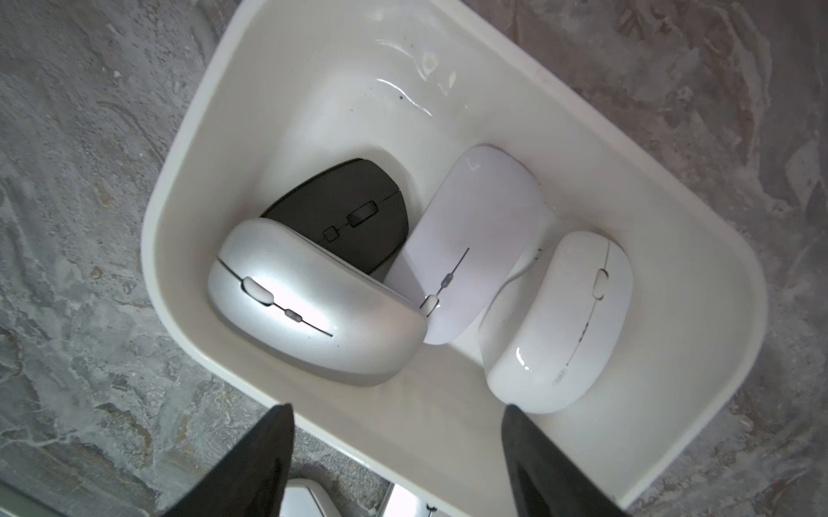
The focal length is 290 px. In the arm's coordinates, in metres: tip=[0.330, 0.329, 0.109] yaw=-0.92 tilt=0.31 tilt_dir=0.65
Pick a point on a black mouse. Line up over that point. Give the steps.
Black mouse: pixel (343, 209)
Going straight down, the gripper lands at: (400, 345)
Offset right in the image: about -0.029 m
Offset up in the image: about 0.064 m
Image right, in the arm's axes = (cos(yaw), sin(yaw)) = (cos(-0.92), sin(-0.92)) = (0.606, -0.796)
Image up, in the arm's axes = (-sin(yaw), cos(yaw)) = (0.796, 0.606)
Move = offset right * image right + offset up * image up = -0.029 * (0.606, -0.796) + 0.064 * (0.796, 0.606) = (0.033, 0.062) m
Target = tip + move = (0.330, 0.329) + (0.033, 0.062) = (0.363, 0.391) m
Distance to move = sqrt(0.033^2 + 0.062^2) = 0.070 m
Lined up before moving (within 0.02 m)? 0.070 >= 0.02, so no
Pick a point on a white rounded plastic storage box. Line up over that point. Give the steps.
White rounded plastic storage box: pixel (395, 83)
Going straight down, the gripper lands at: (400, 345)
Offset right in the image: about -0.003 m
Offset up in the image: about 0.128 m
Image right, in the arm's axes = (cos(yaw), sin(yaw)) = (cos(-0.92), sin(-0.92)) = (0.606, -0.796)
Image up, in the arm's axes = (-sin(yaw), cos(yaw)) = (0.796, 0.606)
Move = offset right * image right + offset up * image up = -0.003 * (0.606, -0.796) + 0.128 * (0.796, 0.606) = (0.100, 0.080) m
Target = tip + move = (0.330, 0.329) + (0.100, 0.080) = (0.430, 0.409) m
Distance to move = sqrt(0.100^2 + 0.080^2) = 0.128 m
Lined up before moving (within 0.02 m)? 0.128 >= 0.02, so no
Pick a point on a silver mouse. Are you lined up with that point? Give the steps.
Silver mouse: pixel (334, 324)
Going straight down, the gripper lands at: (400, 345)
Offset right in the image: about -0.029 m
Offset up in the image: about 0.016 m
Image right, in the arm's axes = (cos(yaw), sin(yaw)) = (cos(-0.92), sin(-0.92)) = (0.606, -0.796)
Image up, in the arm's axes = (-sin(yaw), cos(yaw)) = (0.796, 0.606)
Move = offset right * image right + offset up * image up = -0.029 * (0.606, -0.796) + 0.016 * (0.796, 0.606) = (-0.005, 0.033) m
Target = tip + move = (0.330, 0.329) + (-0.005, 0.033) = (0.325, 0.362) m
Distance to move = sqrt((-0.005)^2 + 0.033^2) = 0.033 m
Lined up (within 0.02 m)? 0.033 >= 0.02, so no
